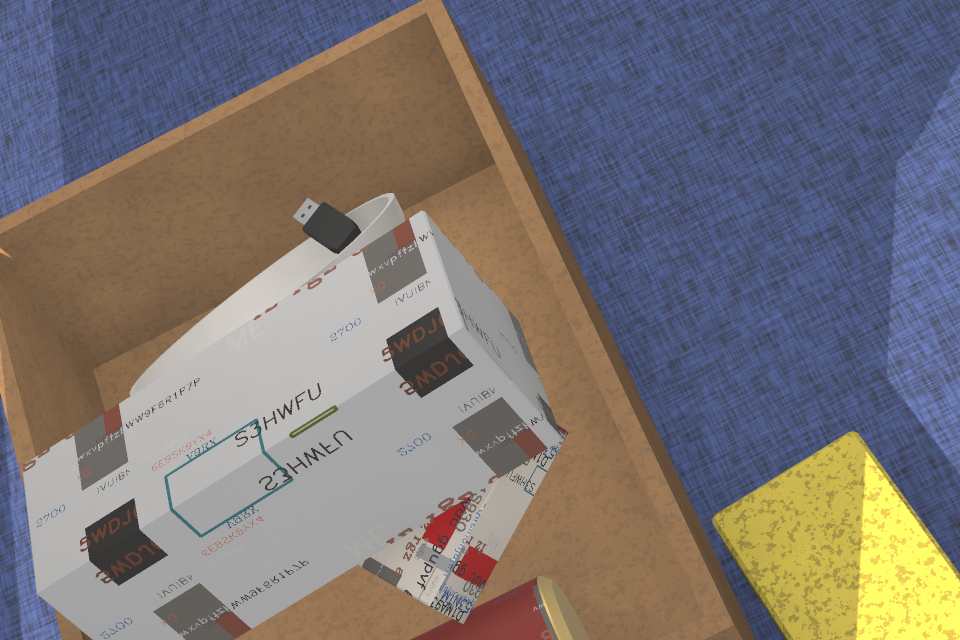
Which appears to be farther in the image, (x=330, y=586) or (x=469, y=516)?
(x=330, y=586)

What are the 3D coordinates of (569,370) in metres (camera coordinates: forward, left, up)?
(1.162, -0.043, -0.024)

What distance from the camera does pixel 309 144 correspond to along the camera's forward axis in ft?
3.93

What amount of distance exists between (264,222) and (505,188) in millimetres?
123

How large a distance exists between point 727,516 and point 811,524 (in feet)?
0.12

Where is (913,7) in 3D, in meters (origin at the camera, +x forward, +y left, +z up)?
(1.214, -0.216, 0.156)

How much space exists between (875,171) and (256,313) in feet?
1.01

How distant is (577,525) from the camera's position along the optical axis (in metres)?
1.11

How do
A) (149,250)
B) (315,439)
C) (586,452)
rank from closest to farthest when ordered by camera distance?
(315,439) → (586,452) → (149,250)

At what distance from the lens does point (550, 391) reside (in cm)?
116.0

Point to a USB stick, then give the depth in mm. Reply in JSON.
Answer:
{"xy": [327, 225], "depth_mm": 1165}

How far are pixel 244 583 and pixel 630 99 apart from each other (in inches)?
14.60

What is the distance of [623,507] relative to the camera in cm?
111.0

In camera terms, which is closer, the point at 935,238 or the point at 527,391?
the point at 527,391

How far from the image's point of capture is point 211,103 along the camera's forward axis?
1349mm

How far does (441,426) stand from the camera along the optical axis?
97.3 cm

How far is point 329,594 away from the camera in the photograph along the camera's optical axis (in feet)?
3.74

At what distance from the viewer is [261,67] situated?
1.35 m
